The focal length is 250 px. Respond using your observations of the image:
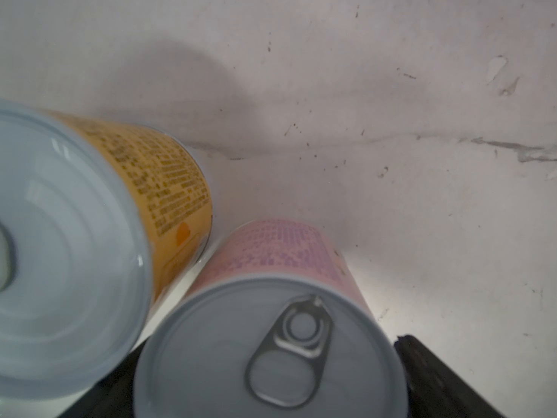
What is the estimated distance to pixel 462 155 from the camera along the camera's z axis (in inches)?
4.50

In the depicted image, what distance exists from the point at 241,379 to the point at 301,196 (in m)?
0.073

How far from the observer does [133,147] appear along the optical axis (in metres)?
0.079

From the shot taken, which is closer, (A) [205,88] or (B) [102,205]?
(B) [102,205]

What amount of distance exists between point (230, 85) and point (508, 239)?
148mm

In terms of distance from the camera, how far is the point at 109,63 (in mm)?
110

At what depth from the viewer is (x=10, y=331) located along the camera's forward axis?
7.1cm

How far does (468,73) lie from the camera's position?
0.352 ft

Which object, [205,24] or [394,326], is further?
[394,326]

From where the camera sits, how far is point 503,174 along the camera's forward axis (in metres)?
0.115

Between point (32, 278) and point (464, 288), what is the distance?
17.1 centimetres

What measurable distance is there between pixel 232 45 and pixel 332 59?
1.68 inches

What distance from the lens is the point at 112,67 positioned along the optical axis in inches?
4.36

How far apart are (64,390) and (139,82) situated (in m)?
0.107

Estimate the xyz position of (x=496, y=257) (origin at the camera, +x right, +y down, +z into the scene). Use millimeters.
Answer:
(108, 23, 124)

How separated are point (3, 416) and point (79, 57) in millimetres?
196

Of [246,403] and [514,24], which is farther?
[514,24]

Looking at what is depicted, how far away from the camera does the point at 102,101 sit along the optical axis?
0.114 m

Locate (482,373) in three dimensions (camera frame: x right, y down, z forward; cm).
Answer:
(11.1, 8.4, 13.7)

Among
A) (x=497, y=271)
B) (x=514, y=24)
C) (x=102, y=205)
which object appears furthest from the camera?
(x=497, y=271)

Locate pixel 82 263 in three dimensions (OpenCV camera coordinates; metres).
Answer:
(-0.050, 0.013, 0.066)

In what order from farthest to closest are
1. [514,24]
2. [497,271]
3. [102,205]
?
[497,271] → [514,24] → [102,205]

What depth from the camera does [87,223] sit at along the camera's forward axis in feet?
0.209
